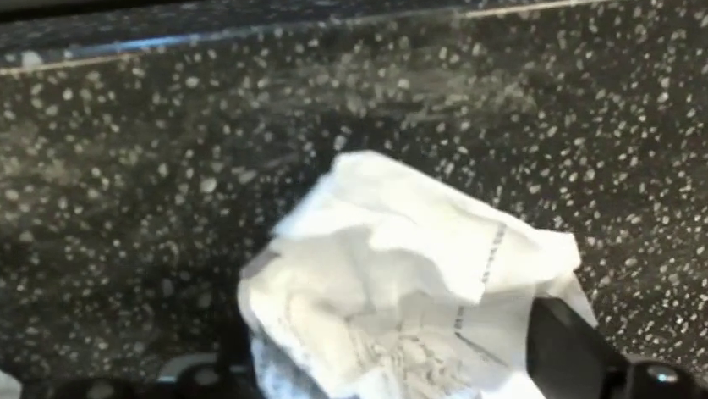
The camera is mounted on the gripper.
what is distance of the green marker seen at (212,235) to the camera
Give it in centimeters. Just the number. Not in this picture.
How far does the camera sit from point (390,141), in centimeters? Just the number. 14
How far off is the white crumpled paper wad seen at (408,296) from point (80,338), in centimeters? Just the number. 8
